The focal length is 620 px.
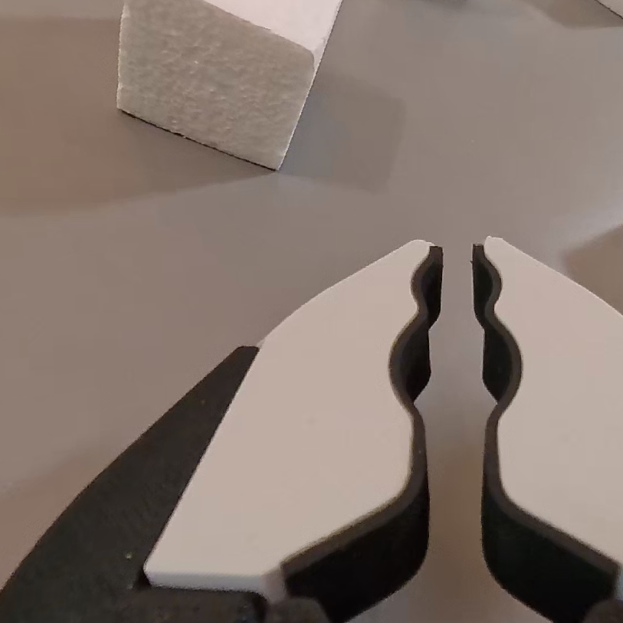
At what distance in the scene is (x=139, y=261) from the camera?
18.0cm

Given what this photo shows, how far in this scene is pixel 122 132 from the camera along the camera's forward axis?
197 mm

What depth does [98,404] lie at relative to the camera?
160 mm

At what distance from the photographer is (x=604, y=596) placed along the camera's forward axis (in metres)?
0.060

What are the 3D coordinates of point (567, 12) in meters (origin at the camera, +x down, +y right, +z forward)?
(-0.165, 0.141, 0.308)

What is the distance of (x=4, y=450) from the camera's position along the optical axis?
5.99 inches

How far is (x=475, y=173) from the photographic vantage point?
230 millimetres

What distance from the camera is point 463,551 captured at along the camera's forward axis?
0.162 metres

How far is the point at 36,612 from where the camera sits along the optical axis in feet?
0.230

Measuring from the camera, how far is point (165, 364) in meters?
0.168
